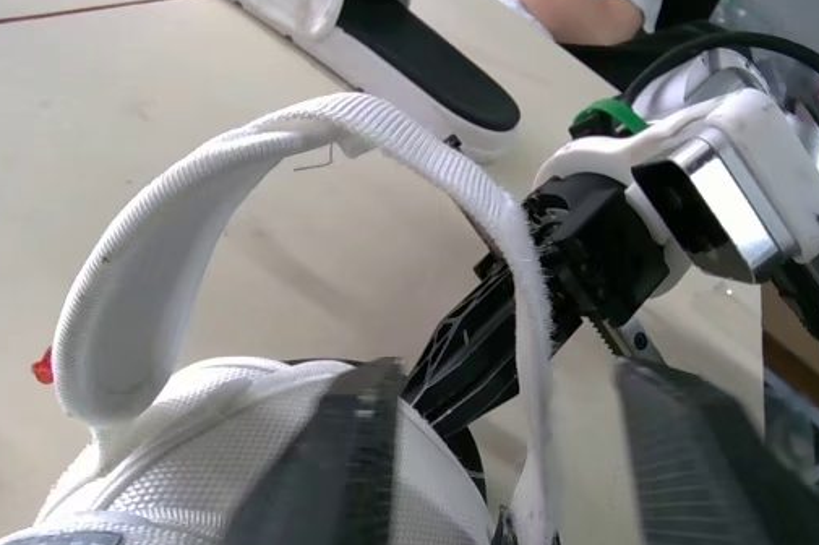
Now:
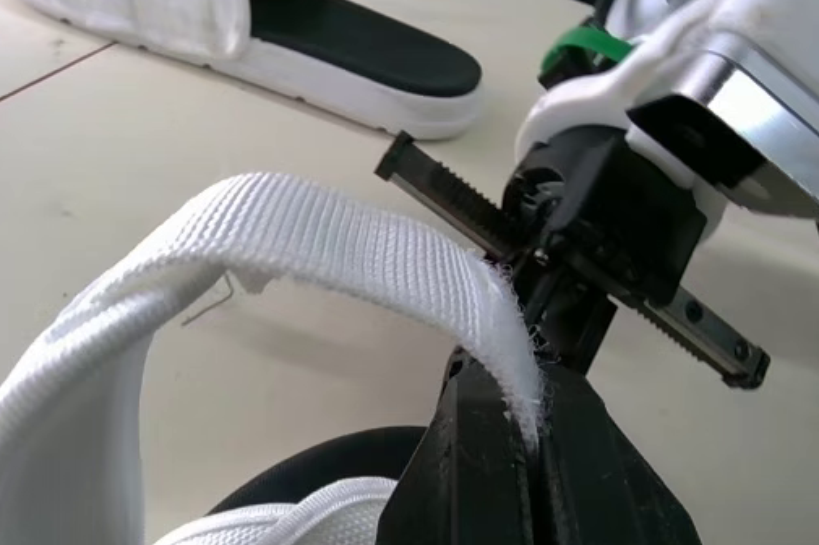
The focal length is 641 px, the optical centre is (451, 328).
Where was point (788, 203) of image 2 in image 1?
[730, 268]
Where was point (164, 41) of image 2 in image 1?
[259, 4]
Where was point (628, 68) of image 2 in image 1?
[640, 139]
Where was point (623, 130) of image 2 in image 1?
[624, 185]
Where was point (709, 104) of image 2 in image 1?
[691, 175]
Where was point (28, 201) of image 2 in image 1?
[113, 98]
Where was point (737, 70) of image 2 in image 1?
[716, 156]
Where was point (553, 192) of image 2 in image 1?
[558, 217]
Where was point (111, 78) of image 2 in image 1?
[205, 20]
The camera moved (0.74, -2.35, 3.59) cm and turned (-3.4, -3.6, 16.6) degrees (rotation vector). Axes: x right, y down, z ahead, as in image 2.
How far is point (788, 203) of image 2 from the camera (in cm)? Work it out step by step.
In image 1: (730, 268)
Lens distortion: small
Without the rotation = (730, 268) rotated by (3.4, 3.6, -16.6) degrees = (746, 141)
Shift in y = 141 - 203 = -62 px
Pixels from centre = 141 - 328 = -187 px
Depth = (focal length * move down - pixels from centre * move ahead) / shift = (641 * (-2.35) - (-187) * 3.59) / (-62) = (-1506.35 - (-671.33)) / (-62) = -835.02 / (-62) = 13.5 cm
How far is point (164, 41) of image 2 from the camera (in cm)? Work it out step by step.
In image 1: (259, 4)
Lens distortion: small
Without the rotation = (259, 4) rotated by (3.4, 3.6, -16.6) degrees = (207, 27)
Shift in x = 207 - 164 = 43 px
Pixels from centre = 207 - 451 = -244 px
Depth = (focal length * move right - pixels from centre * move ahead) / shift = (641 * 0.74 - (-244) * 3.59) / 43 = (474.34 - (-875.96)) / 43 = 1350.3 / 43 = 31.4 cm
